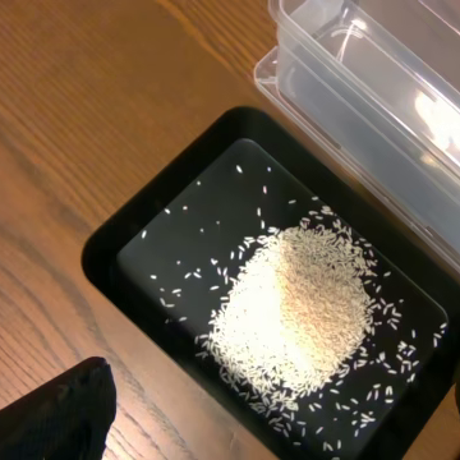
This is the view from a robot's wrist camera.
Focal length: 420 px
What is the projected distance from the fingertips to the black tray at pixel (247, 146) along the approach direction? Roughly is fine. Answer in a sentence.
The gripper's remaining advance to be level with the black tray at pixel (247, 146) is 30 centimeters.

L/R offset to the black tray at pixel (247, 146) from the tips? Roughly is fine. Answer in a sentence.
To be in line with the black tray at pixel (247, 146), the fingertips should slide 3 centimeters to the left.

